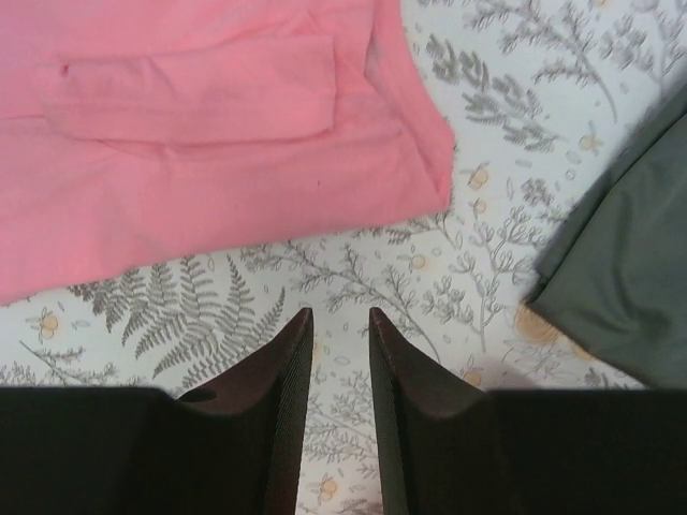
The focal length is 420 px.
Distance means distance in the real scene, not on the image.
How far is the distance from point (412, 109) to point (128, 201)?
194mm

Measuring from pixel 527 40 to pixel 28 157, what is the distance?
329 millimetres

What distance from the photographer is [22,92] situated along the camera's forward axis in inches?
10.35

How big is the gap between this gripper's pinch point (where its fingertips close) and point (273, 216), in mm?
146

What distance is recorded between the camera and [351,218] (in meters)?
0.280

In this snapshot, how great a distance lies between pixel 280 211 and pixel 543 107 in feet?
0.607

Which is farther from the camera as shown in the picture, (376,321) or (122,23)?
(122,23)

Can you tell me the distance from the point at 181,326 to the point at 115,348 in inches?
1.93

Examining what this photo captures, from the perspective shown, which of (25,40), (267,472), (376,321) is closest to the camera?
(267,472)

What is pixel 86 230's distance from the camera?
27.4 cm

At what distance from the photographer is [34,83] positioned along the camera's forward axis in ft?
0.860

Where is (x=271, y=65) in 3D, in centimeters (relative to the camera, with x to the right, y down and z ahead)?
(-4.6, -12.4, 26.5)

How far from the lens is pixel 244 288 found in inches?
11.22

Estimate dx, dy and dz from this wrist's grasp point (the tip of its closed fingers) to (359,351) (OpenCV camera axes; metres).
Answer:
(0.012, 0.043, 0.144)

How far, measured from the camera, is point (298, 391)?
0.339 ft

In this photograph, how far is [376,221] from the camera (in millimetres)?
281

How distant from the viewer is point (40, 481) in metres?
0.030

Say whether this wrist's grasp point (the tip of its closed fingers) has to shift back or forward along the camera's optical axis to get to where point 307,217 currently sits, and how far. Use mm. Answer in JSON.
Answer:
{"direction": "forward", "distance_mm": 130}

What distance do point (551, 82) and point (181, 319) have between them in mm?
291

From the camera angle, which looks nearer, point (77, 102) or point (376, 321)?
point (376, 321)

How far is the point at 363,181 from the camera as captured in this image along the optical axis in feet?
0.909

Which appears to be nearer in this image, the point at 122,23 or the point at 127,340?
the point at 122,23

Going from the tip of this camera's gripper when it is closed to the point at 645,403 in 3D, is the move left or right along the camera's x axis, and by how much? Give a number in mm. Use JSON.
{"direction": "right", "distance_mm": 25}

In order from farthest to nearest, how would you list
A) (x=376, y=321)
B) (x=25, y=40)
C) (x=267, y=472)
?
1. (x=25, y=40)
2. (x=376, y=321)
3. (x=267, y=472)

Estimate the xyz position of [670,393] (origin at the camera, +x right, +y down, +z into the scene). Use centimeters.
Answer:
(2.7, 1.1, 3.4)

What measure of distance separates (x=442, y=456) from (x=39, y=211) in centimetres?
31.0

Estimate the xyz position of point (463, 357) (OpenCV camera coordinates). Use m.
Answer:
(0.084, 0.067, 0.296)
